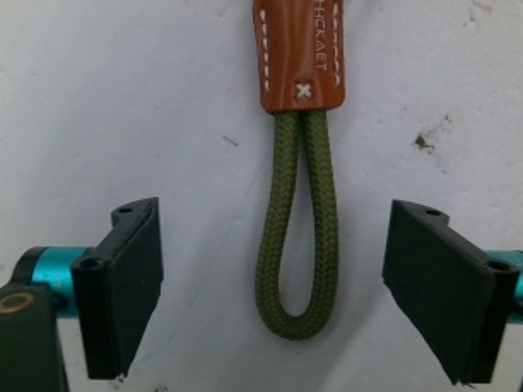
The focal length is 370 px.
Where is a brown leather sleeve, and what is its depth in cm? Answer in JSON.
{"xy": [299, 24], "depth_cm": 9.6}
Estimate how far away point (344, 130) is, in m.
0.112
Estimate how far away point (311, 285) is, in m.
0.118
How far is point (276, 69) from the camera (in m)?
0.099
